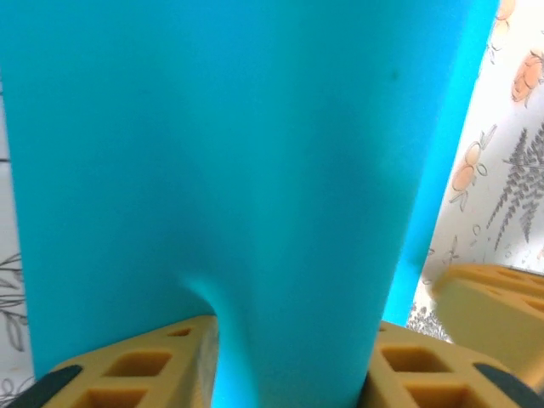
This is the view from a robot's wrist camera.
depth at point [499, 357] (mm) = 108
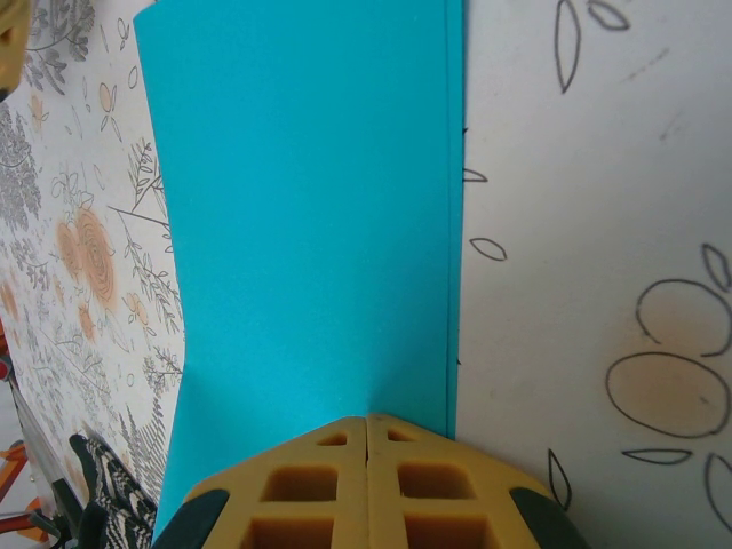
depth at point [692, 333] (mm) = 50
